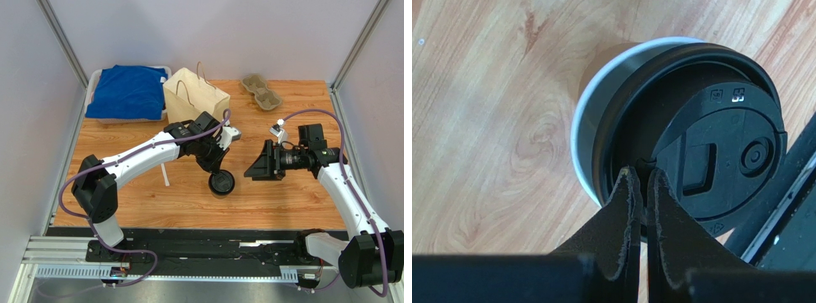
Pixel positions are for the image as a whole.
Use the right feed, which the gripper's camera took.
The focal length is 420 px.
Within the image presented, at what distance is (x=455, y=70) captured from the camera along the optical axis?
24.4 centimetres

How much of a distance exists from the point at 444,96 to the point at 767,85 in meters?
0.181

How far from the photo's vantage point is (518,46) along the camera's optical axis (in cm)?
24.6

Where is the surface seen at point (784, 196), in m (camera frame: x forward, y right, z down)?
(0.326, 0.137, 0.036)

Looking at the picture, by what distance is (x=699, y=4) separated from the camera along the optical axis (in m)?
0.255

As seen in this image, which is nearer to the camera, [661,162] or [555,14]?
[661,162]

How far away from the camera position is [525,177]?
0.276 meters

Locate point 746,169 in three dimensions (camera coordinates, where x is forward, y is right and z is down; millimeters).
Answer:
(171, 56, 8)

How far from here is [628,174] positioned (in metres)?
0.135

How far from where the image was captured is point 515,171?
0.896 ft

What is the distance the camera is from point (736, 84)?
0.491ft

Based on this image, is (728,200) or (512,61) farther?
(512,61)

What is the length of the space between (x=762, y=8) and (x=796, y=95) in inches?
2.75

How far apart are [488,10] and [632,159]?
140 mm

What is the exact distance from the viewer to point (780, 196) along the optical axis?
0.325 metres

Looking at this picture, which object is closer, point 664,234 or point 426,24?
point 664,234

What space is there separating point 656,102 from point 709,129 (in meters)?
0.023

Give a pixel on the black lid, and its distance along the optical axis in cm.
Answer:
(703,148), 15.9 cm
